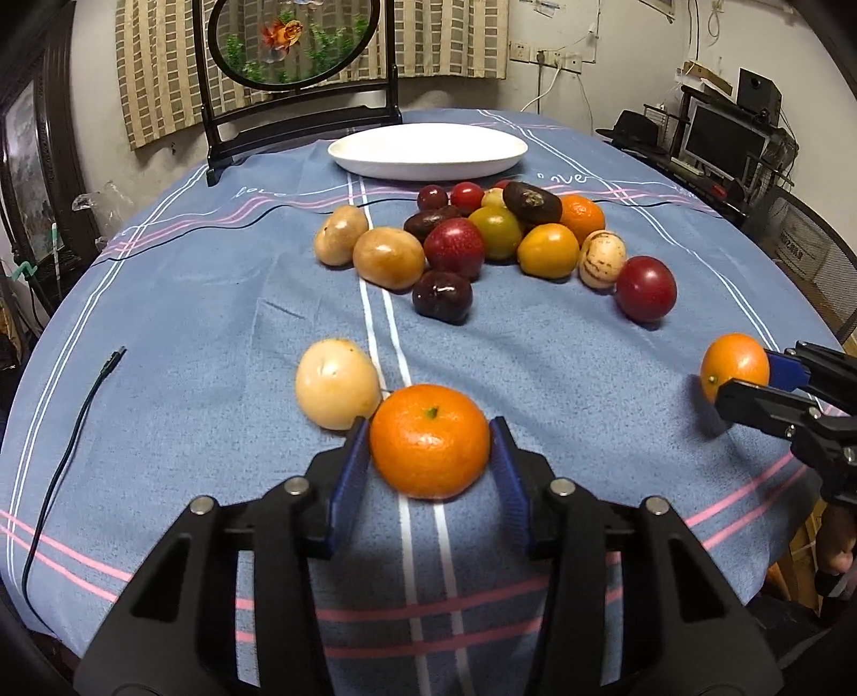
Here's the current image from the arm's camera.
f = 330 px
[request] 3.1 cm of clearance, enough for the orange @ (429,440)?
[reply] nope
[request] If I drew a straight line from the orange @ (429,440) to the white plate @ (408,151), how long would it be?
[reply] approx. 42.7 cm
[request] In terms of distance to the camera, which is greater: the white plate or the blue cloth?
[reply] the white plate
